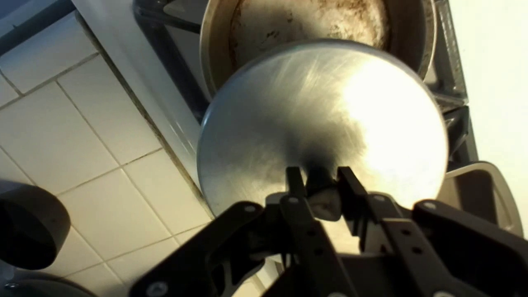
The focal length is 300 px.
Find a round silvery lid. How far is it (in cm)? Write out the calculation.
Pixel: (327, 106)
Edges: (202, 129), (443, 120)
Size in pixels = √((443 − 202)² + (129 − 120)²) = 241 px
Real size ≈ 14.3 cm
Distance = focal length × real size ÷ size in pixels = 300 × 14.3 ÷ 241 = 17.8 cm
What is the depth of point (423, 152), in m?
0.180
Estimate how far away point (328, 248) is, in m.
0.090
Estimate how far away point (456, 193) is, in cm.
31.8
